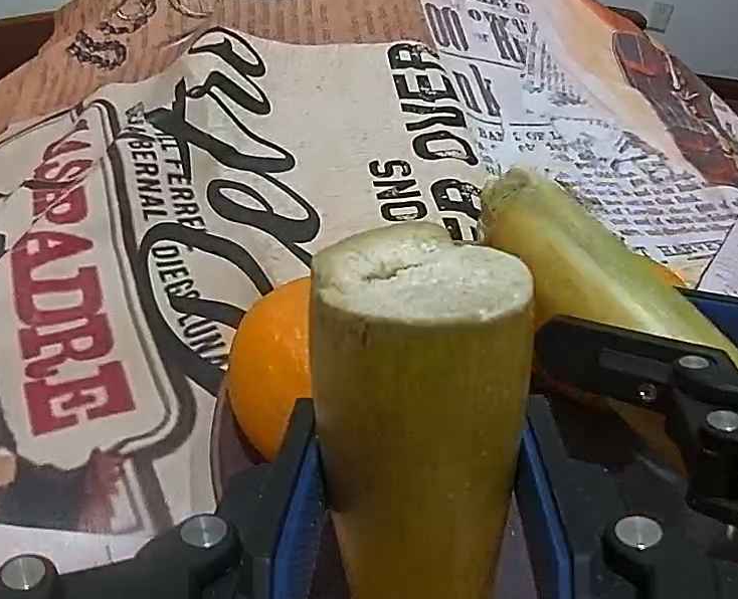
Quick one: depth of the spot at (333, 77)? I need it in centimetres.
~38.2 cm

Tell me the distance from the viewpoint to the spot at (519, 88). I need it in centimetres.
~43.0 cm

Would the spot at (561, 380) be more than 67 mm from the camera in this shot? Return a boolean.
true

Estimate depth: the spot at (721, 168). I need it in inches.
~15.1 in

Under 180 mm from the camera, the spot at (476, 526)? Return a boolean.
true

